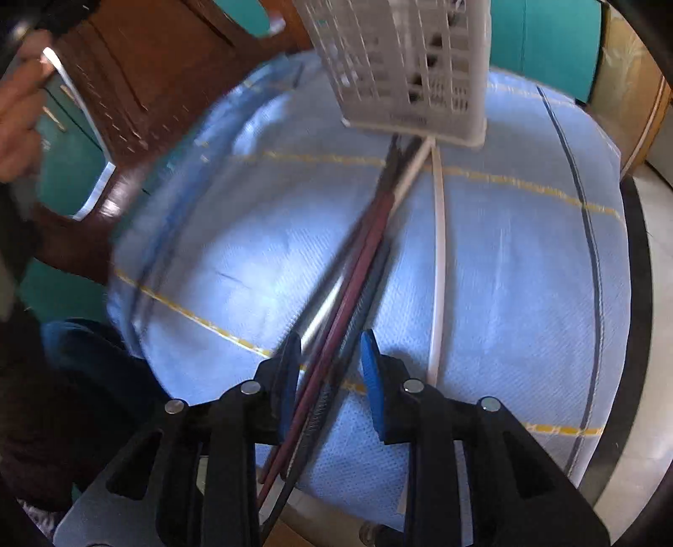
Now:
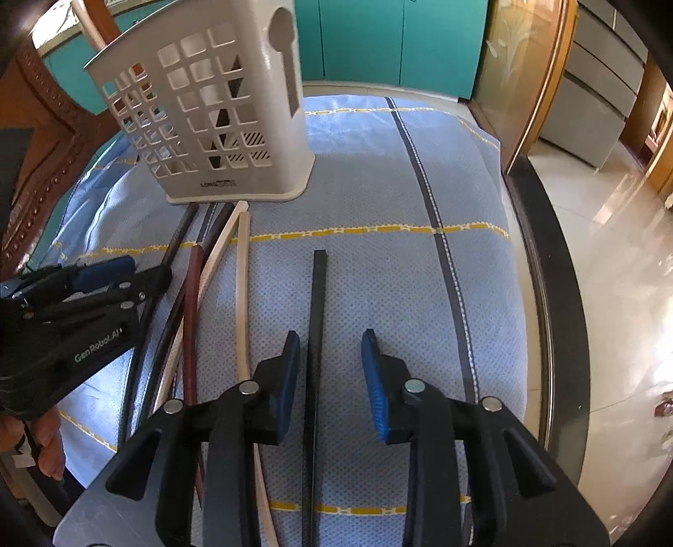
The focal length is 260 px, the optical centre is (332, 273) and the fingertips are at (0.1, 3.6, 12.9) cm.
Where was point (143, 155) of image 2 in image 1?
[335, 74]
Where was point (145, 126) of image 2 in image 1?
[349, 49]
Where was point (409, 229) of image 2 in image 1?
[565, 197]
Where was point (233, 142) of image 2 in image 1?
[438, 84]
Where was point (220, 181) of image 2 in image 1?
[412, 115]
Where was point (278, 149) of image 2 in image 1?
[478, 99]
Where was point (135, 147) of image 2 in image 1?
[320, 68]
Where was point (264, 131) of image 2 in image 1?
[470, 81]
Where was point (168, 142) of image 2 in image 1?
[370, 68]
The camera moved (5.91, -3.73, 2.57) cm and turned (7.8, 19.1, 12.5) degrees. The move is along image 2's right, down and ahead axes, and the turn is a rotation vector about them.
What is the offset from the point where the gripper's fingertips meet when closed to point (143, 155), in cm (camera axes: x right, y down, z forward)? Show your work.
Same point in image 1: (335, 74)
Lens distortion: too large to triangulate
Estimated depth ~ 14.8 cm
Right of the camera ~ -14.9 cm
Down from the camera ~ -9.3 cm
From the fingertips = (right, down, depth) - fingertips = (-14.9, -9.3, 14.8) - (0.1, 3.6, 12.9) = (-15.0, -12.9, 1.9) cm
Between the fingers? no
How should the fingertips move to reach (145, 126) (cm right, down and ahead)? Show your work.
Same point in image 1: (349, 49)
Lens distortion: too large to triangulate
Estimated depth ~ 12.3 cm
Right of the camera ~ -13.0 cm
Down from the camera ~ -10.2 cm
From the fingertips = (right, down, depth) - fingertips = (-13.0, -10.2, 12.3) - (0.1, 3.6, 12.9) = (-13.1, -13.8, -0.6) cm
Between the fingers? no
